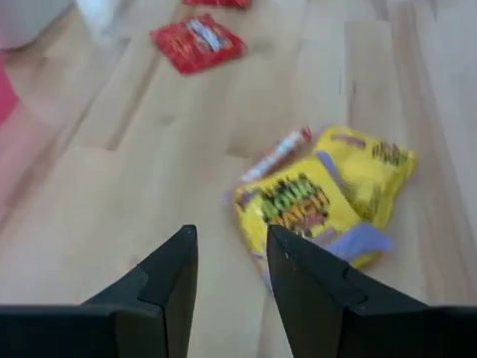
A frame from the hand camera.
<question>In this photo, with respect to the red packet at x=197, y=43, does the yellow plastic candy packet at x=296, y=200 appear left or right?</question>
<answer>right</answer>
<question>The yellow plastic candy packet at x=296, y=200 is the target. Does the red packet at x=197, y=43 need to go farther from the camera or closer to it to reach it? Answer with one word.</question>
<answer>closer</answer>
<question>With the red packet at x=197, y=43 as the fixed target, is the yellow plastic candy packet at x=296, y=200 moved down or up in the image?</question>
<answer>up</answer>
